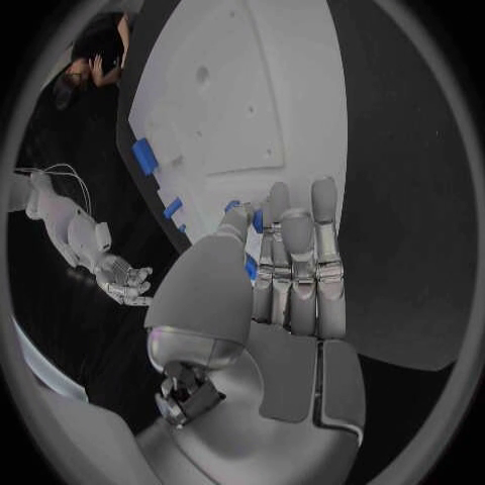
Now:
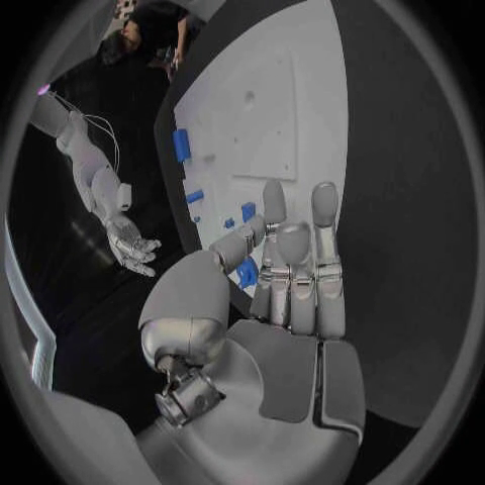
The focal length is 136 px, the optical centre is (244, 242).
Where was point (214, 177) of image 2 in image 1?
[188, 180]
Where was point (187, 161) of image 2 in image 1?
[156, 170]
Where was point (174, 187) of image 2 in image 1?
[152, 199]
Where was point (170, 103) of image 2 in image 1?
[123, 114]
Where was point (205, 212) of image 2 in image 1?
[189, 219]
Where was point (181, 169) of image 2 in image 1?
[152, 180]
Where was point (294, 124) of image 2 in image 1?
[271, 93]
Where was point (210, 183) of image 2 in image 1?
[185, 188]
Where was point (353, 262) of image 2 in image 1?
[362, 243]
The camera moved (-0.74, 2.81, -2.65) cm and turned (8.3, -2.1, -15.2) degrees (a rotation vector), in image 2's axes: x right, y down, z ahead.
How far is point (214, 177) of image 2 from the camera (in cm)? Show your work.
Match in image 1: (188, 180)
Lens distortion: too large to triangulate
Estimated depth ≈ 24.9 cm
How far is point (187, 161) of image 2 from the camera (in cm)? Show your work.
Match in image 1: (156, 170)
Lens distortion: too large to triangulate
Estimated depth ≈ 31.5 cm
